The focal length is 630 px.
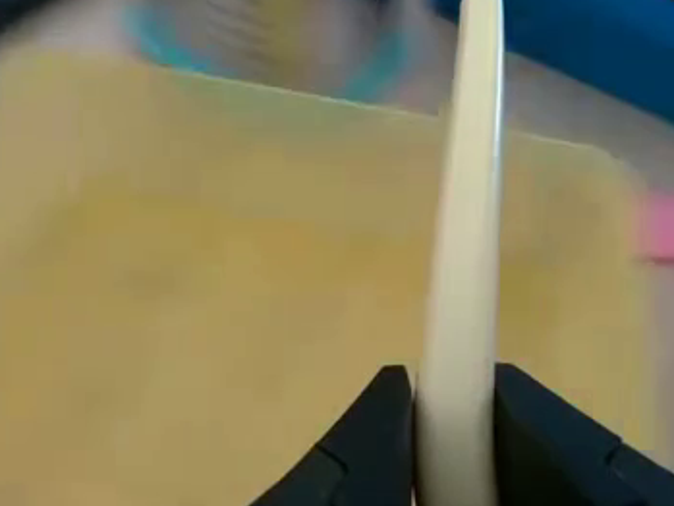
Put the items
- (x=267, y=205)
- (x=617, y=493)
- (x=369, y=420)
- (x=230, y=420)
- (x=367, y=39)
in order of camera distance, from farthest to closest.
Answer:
1. (x=367, y=39)
2. (x=267, y=205)
3. (x=230, y=420)
4. (x=369, y=420)
5. (x=617, y=493)

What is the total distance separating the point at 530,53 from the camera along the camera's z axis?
1.243ft

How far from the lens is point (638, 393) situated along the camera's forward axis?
24.9 cm

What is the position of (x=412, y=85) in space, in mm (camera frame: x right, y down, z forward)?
(44, -95, 359)

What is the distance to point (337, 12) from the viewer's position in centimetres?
32.5

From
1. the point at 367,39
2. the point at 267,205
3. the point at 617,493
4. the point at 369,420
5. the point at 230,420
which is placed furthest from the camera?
the point at 367,39

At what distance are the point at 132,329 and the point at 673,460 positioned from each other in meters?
0.22

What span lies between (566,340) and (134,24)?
0.30m

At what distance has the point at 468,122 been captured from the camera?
112mm

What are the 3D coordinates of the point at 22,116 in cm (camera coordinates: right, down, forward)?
(-13.5, -5.8, 28.1)

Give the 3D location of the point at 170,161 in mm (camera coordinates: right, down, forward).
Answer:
(-75, -42, 294)

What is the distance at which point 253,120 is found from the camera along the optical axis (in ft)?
0.86

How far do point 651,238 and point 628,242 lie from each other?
8.3 cm

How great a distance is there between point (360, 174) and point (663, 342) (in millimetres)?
152

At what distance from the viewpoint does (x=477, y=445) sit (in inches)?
3.42

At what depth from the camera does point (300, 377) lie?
0.25 m

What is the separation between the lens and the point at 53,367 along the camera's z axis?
251 millimetres

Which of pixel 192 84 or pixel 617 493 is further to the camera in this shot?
pixel 192 84

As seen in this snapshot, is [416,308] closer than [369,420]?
No

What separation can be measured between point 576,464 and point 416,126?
0.19m

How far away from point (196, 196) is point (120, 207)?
34mm

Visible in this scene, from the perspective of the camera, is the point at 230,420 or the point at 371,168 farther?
the point at 371,168

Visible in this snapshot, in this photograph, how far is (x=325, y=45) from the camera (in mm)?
330
